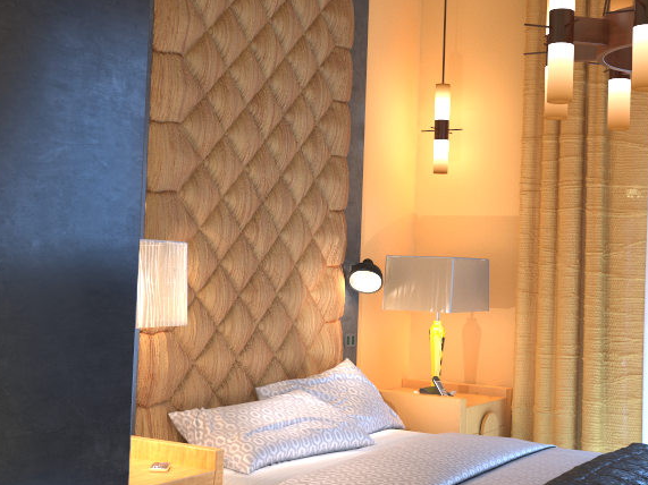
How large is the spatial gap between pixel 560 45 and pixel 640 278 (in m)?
2.28

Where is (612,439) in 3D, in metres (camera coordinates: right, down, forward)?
(1.55, 1.06, 5.34)

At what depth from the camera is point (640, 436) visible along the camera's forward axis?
5.26 metres

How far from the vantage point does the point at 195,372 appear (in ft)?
14.5

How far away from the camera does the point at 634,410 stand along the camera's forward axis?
5282 millimetres

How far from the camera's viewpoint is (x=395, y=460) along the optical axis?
397cm

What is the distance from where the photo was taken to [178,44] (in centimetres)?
429

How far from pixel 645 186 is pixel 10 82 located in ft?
12.9

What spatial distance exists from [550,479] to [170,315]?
1.51m

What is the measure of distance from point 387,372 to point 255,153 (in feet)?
6.01

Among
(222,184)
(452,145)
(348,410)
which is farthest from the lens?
(452,145)

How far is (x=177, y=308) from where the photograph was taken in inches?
141

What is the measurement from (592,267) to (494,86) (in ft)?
4.28

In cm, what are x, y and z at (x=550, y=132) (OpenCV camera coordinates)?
(126, -62, 552)

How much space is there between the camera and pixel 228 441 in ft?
13.5

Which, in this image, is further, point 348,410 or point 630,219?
point 630,219

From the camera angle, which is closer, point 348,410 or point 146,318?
point 146,318

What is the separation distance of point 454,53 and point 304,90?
1.41 meters

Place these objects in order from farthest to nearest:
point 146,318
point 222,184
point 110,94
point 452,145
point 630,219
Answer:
point 452,145 → point 630,219 → point 222,184 → point 146,318 → point 110,94

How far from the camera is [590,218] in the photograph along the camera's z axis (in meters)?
5.39

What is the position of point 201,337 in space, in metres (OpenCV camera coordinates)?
(-0.53, 0.41, 4.43)

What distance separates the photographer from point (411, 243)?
6210 mm

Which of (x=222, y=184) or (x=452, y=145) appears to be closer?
(x=222, y=184)
